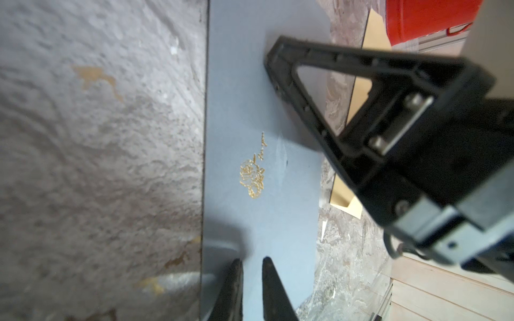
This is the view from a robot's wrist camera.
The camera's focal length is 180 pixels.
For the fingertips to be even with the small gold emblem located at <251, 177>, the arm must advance 0.022 m.
